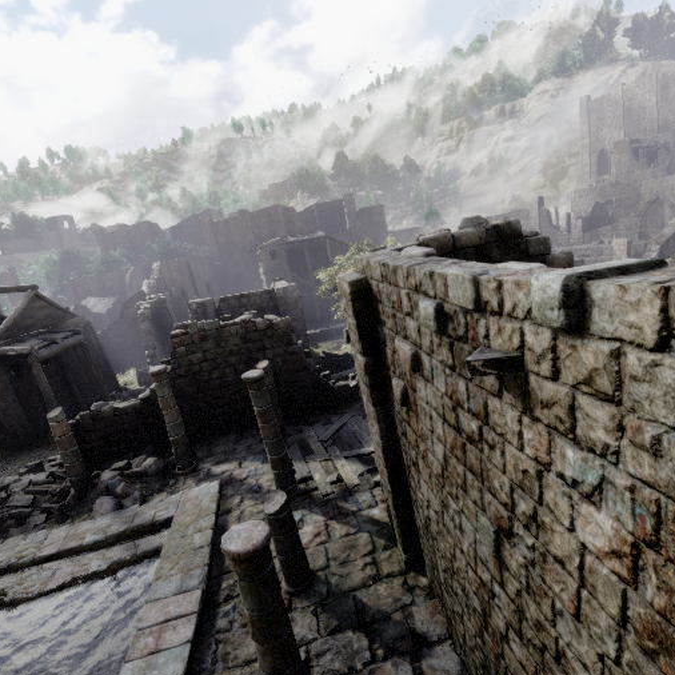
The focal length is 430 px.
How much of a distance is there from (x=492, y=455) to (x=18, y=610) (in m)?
13.1

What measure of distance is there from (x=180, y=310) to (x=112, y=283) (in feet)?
77.6

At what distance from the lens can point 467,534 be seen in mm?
5611

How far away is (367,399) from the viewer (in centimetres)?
887

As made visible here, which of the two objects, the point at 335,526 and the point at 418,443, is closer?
the point at 418,443

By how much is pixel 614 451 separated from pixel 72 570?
14352 mm

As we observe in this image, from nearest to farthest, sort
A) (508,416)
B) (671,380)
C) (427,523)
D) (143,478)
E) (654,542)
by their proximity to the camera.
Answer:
(671,380) < (654,542) < (508,416) < (427,523) < (143,478)

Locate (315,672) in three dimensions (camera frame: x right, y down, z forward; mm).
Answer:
(-377, 5979, 7597)

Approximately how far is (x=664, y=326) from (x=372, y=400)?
650cm

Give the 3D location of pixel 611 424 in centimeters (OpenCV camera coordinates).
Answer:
(170, 54, 256)

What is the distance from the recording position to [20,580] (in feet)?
40.0

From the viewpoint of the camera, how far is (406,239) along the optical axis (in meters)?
71.9

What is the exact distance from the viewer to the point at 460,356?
466 centimetres

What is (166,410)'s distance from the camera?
1519cm

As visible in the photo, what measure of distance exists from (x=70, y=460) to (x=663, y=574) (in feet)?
55.2

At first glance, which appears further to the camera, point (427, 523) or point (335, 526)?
point (335, 526)

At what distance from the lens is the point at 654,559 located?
242 cm

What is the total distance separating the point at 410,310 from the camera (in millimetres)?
5992

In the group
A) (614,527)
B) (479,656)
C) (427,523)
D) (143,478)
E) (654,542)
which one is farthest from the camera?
(143,478)

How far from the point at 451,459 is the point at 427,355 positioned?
4.65 ft

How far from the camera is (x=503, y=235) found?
8.37m

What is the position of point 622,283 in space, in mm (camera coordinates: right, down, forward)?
(1602, -303, 2318)

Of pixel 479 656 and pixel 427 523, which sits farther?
pixel 427 523
